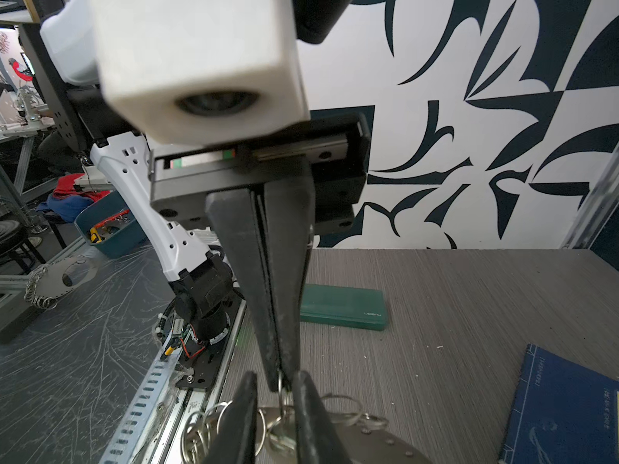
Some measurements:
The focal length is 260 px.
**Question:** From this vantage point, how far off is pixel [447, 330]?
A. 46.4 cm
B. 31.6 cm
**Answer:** A.

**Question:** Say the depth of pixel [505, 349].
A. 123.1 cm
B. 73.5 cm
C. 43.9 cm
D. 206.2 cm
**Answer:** C.

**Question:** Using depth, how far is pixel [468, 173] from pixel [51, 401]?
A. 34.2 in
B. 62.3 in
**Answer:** A.

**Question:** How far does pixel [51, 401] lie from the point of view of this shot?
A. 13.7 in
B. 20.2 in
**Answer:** A.

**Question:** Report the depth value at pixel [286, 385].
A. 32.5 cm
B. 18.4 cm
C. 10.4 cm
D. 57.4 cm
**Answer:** C.

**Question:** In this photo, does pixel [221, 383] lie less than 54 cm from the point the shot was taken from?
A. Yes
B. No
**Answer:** A.

